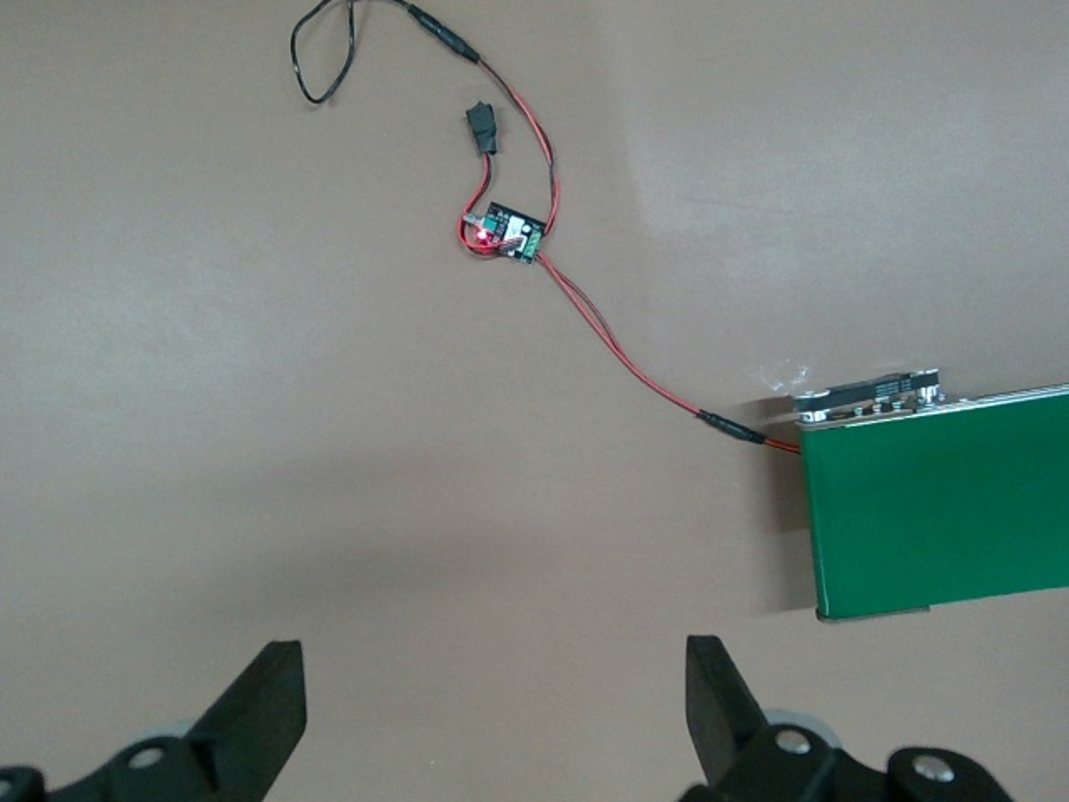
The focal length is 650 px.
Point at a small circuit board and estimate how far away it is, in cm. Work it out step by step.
Location: (506, 226)
Edges: (479, 220), (538, 244)
Apparent size = √((538 − 479)² + (244 − 220)²) = 64 px
True size ≈ 5.1 cm
Distance = focal length × true size / apparent size = 650 × 5.1 / 64 = 51.8 cm
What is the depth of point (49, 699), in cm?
59.5
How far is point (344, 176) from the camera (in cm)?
53.2
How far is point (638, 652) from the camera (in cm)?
57.5
